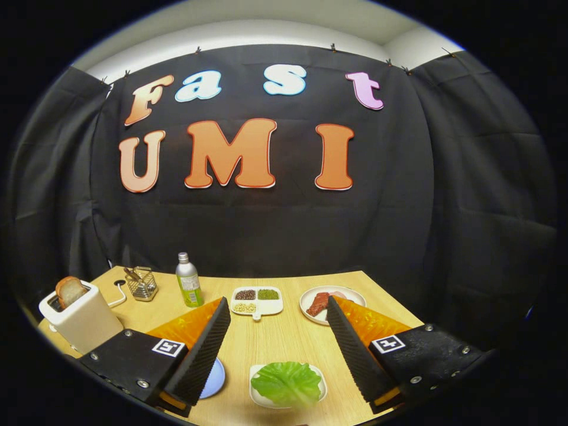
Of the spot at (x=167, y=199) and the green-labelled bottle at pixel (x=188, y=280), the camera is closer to the green-labelled bottle at pixel (x=188, y=280).
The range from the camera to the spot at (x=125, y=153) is 67.3 centimeters.
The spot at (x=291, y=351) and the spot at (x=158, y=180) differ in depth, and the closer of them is the spot at (x=291, y=351).
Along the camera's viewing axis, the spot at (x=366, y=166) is 74.6 centimeters out.
